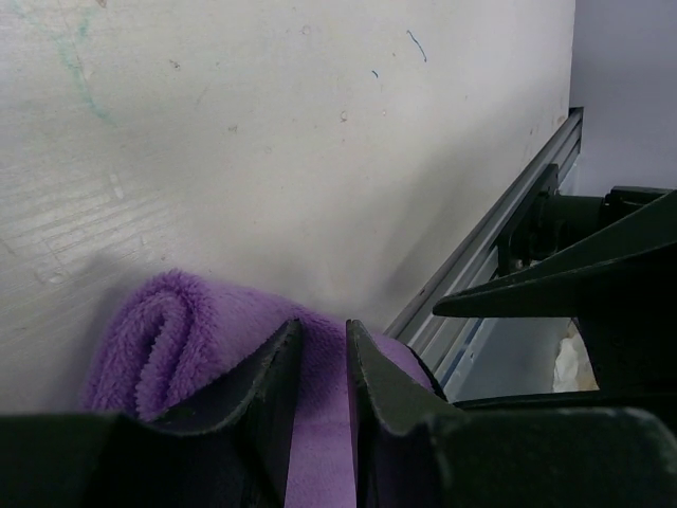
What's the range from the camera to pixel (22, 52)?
8.4 cm.

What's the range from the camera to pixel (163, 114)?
10.9 cm.

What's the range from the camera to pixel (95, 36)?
9.4 cm.

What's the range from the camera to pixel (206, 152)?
12.1 cm.

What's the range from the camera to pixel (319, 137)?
16.1 cm.

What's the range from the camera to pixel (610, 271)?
16.0 cm.

